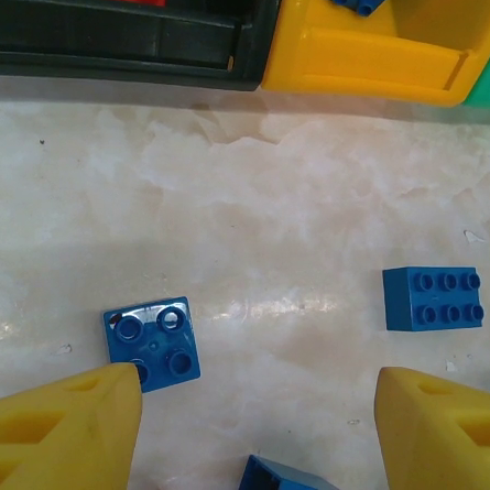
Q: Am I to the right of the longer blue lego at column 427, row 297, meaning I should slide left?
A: no
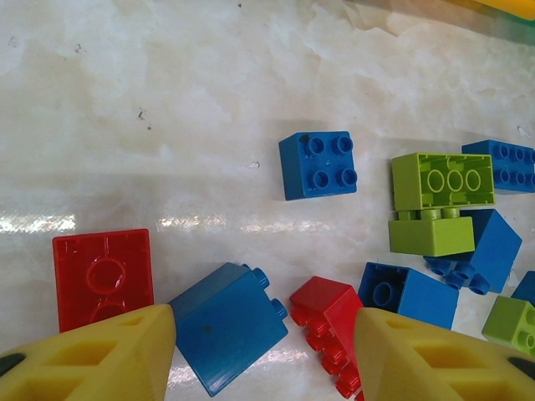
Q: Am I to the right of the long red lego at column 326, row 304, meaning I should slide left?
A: no
